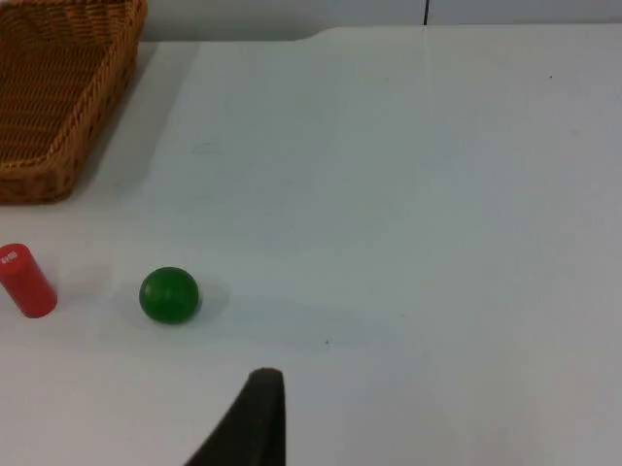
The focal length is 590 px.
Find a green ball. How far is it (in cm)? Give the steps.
Pixel: (169, 290)
Opposite edges: (139, 295), (198, 295)
Apparent span = 198 − 139 = 59 px
True span ≈ 4.4 cm
Distance = focal length × true span / apparent span = 590 × 4.4 / 59 = 44.0 cm
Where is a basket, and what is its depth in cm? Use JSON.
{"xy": [68, 50], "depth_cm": 71.9}
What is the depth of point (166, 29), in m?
0.75
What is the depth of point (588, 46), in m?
0.69
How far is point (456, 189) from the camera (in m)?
0.55
